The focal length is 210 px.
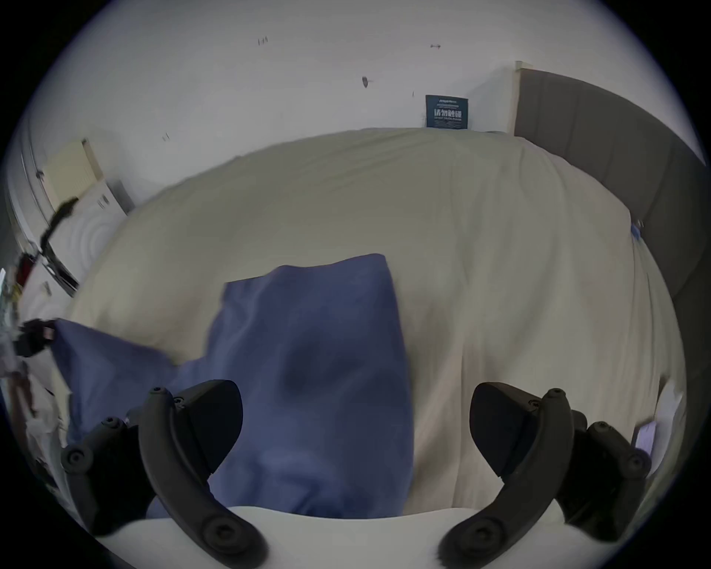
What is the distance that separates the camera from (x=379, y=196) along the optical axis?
272 mm

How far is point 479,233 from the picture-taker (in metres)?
0.20

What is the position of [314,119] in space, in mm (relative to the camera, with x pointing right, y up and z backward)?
(-161, 643, -642)

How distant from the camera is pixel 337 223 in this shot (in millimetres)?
246

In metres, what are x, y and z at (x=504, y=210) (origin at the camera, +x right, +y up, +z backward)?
(0.195, 0.097, -0.220)

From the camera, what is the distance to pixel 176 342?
0.569ft

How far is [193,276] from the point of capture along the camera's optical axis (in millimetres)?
234

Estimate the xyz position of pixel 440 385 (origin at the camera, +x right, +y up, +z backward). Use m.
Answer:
(0.058, -0.069, -0.126)

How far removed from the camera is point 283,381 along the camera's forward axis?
0.551ft

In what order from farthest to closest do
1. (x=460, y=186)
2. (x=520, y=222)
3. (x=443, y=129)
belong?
(x=443, y=129) → (x=460, y=186) → (x=520, y=222)

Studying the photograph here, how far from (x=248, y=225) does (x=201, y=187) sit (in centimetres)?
44.5

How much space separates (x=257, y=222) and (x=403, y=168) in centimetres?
25.5

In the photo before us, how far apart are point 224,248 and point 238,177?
12.93 inches

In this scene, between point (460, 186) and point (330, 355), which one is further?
point (460, 186)

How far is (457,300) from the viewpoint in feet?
0.53

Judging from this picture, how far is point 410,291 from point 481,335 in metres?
0.07

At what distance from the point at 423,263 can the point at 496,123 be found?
0.89m

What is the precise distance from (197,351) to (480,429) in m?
0.24

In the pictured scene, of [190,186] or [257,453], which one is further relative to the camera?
[190,186]

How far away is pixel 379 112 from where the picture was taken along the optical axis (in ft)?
2.02

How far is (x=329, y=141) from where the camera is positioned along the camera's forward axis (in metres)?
0.53

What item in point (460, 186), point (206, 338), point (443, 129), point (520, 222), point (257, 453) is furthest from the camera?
point (443, 129)

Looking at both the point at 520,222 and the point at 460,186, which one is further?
the point at 460,186
